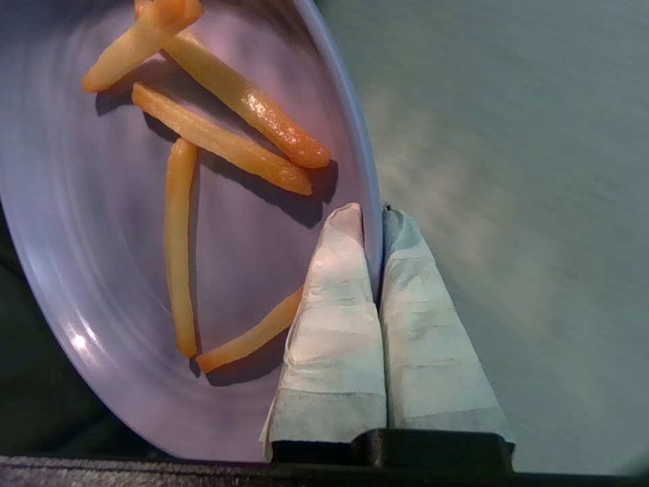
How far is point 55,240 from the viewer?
20.5 centimetres

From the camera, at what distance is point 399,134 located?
20.2 cm

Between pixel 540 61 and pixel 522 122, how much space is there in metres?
0.024

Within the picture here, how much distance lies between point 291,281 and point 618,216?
133mm

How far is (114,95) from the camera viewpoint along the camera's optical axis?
186 millimetres

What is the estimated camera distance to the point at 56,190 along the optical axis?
203 millimetres

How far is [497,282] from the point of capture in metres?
0.200

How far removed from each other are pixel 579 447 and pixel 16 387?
1.082ft

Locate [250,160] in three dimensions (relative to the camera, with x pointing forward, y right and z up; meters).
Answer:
(0.154, -0.026, 0.030)

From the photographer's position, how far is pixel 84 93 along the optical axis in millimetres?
190

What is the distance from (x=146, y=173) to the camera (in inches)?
7.47

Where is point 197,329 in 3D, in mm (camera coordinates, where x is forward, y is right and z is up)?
(194, -57, -38)

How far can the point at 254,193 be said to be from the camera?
0.165 m

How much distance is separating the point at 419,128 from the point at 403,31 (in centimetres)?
4.3

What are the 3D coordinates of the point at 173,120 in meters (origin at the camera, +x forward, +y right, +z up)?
(0.169, -0.059, 0.048)

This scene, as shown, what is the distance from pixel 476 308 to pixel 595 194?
2.82 inches

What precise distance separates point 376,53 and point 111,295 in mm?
169

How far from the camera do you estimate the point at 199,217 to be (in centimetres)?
18.2
